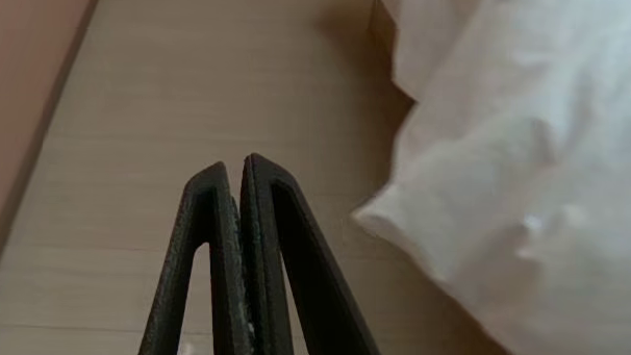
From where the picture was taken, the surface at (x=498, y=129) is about 24 inches away.
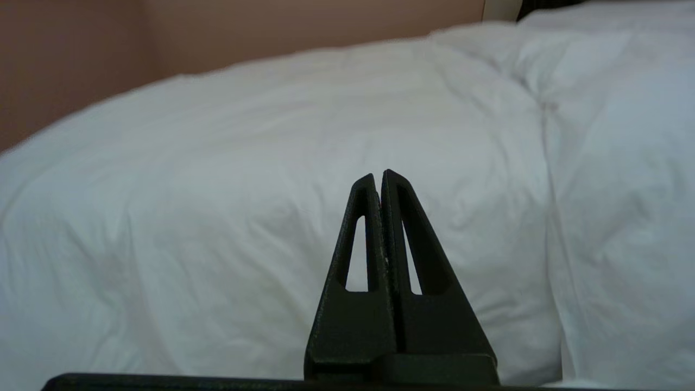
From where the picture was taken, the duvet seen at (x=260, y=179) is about 22 inches away.
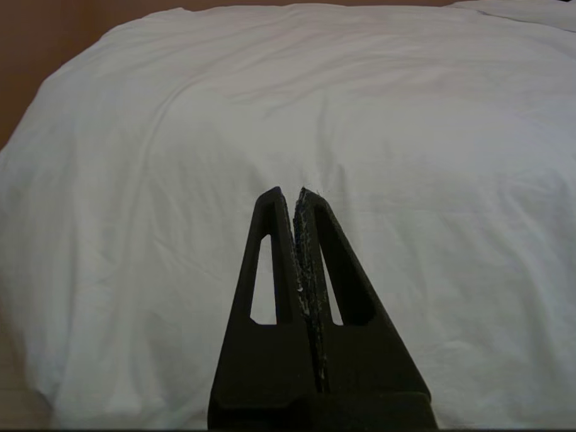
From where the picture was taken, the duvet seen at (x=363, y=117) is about 20 inches away.
